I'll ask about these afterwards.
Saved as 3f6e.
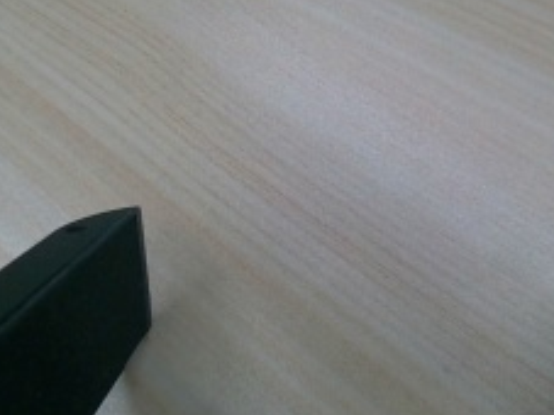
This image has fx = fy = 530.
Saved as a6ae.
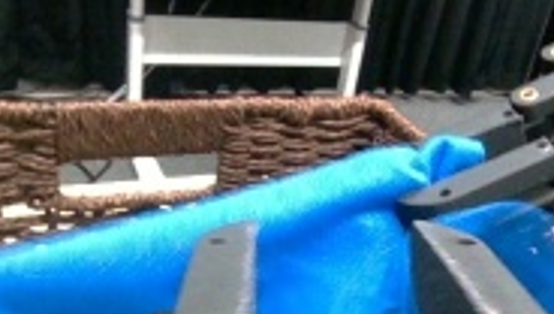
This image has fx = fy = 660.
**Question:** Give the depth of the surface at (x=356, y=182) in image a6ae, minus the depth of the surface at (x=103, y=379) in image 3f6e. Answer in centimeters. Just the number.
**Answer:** 8.8

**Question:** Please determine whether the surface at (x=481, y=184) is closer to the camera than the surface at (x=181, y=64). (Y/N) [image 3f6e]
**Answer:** Y

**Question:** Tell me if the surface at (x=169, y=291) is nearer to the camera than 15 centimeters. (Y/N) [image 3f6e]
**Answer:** Y

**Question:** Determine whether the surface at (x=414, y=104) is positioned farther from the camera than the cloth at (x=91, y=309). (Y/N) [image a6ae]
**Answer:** Y

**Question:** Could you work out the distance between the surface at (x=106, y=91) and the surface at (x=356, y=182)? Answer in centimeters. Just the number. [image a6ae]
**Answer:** 231.4

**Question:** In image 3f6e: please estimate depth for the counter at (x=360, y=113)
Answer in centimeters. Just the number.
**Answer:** 11.5

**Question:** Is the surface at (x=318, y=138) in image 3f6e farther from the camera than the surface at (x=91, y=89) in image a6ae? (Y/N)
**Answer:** N

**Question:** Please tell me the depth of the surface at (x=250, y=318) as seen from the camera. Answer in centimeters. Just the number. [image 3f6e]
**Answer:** 9.9

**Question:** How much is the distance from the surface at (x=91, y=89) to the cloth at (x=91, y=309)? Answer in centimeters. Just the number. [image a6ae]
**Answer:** 230.9

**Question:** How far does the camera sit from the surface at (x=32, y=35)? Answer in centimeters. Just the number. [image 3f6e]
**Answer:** 13.6

